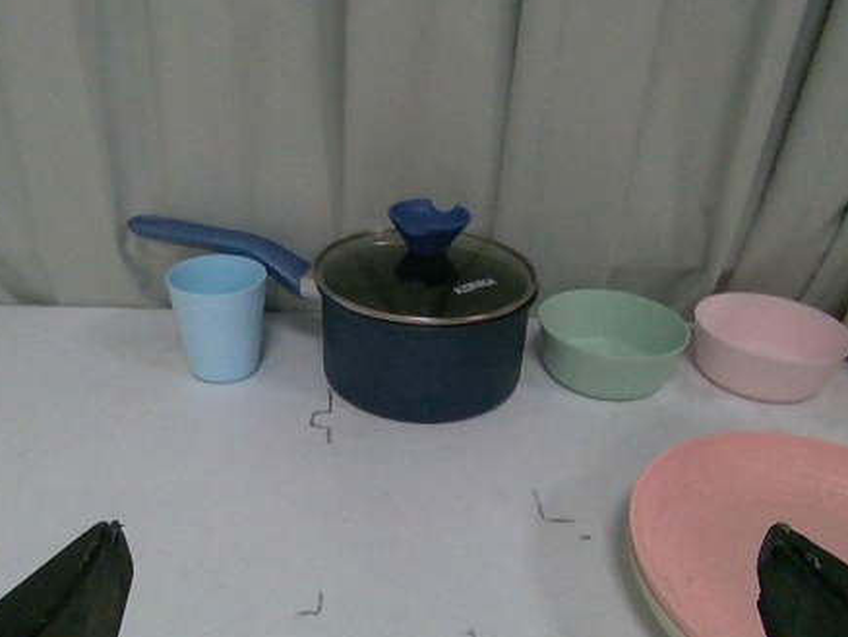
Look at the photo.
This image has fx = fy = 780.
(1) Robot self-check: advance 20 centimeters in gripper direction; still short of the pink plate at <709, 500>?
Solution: Yes
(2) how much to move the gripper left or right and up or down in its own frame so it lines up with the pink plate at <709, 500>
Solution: 211 millimeters right, 243 millimeters down
